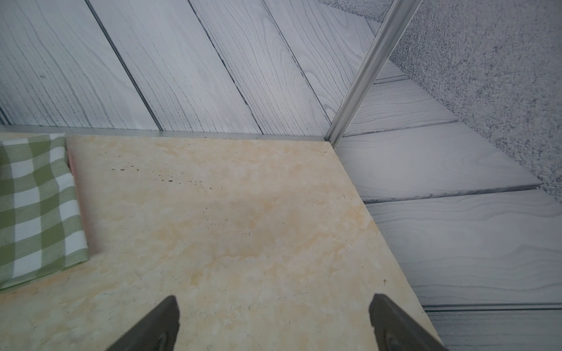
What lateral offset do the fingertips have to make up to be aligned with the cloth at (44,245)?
My estimate is 277 mm left.
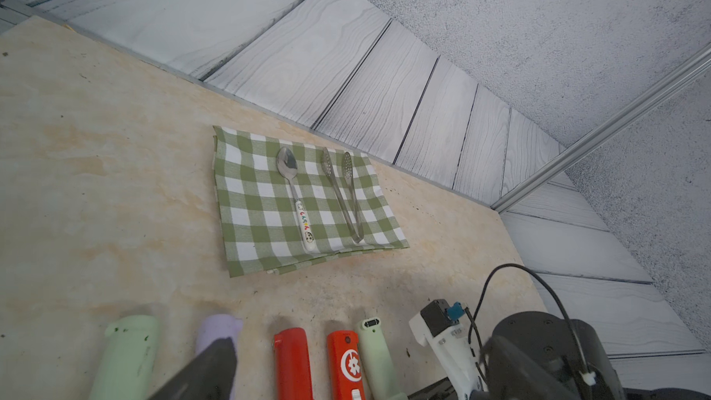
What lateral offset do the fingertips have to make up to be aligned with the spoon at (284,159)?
My estimate is 113 mm left.
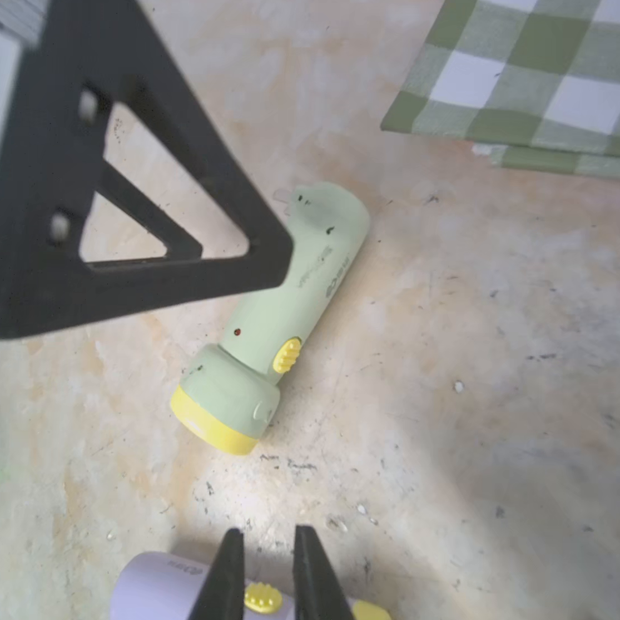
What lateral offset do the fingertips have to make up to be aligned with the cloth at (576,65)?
My estimate is 121 mm right.
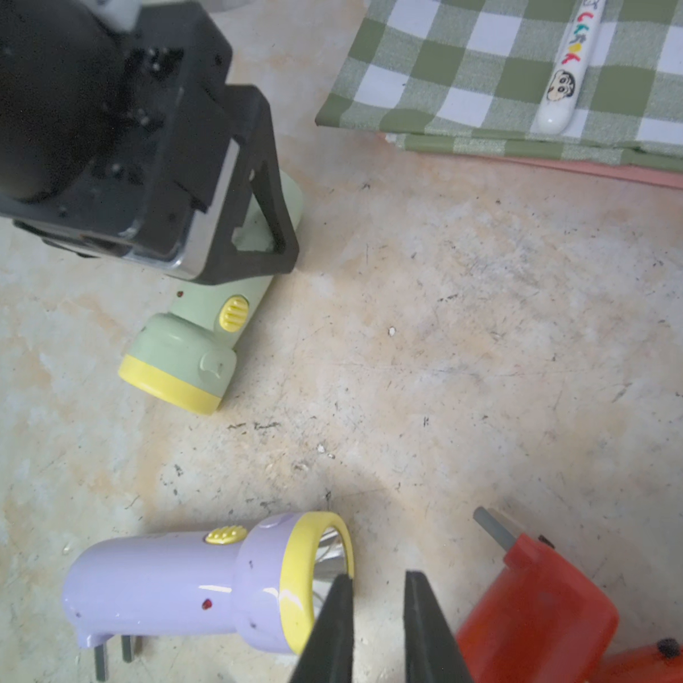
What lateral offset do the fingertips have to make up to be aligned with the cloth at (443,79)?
My estimate is 30 mm right.
